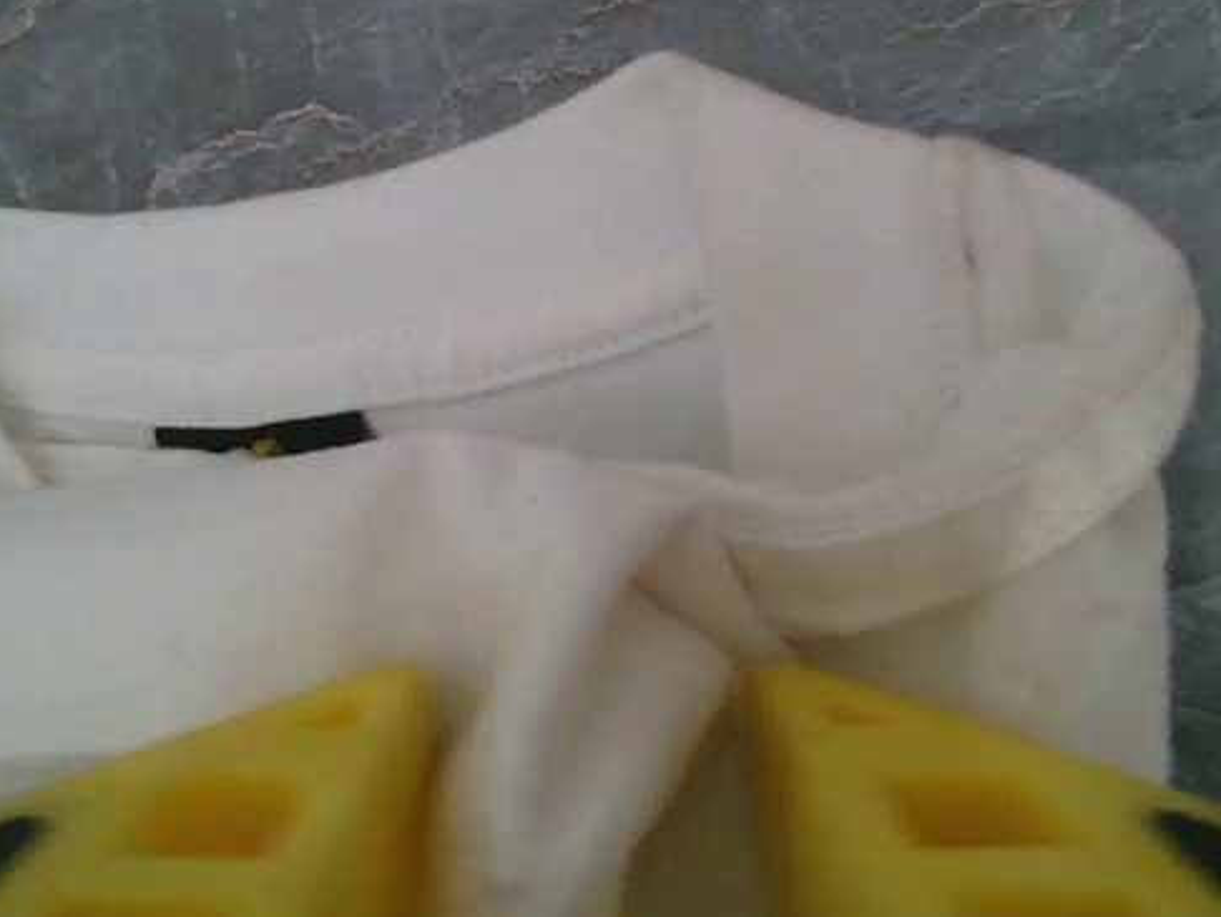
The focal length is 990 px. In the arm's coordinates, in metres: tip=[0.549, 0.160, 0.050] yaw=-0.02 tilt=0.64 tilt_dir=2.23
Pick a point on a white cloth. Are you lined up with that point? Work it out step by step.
White cloth: at (737, 375)
Going straight down, the gripper lands at: (592, 710)
Offset right in the picture ≈ 0.010 m
Offset up in the picture ≈ 0.031 m
Picture right, in the arm's axes = (cos(yaw), sin(yaw)) = (cos(-0.02), sin(-0.02)) = (1.000, -0.020)
Picture up, in the arm's axes = (-sin(yaw), cos(yaw)) = (0.020, 1.000)
Move = offset right × picture right + offset up × picture up = 0.010 × (1.000, -0.020) + 0.031 × (0.020, 1.000) = (0.011, 0.031) m
New position = tip + move = (0.549, 0.160) + (0.011, 0.031) = (0.560, 0.191) m
Length of the move = √(0.011² + 0.031²) = 0.033 m
Lined up (within 0.02 m)? 0.033 ≥ 0.02, so no
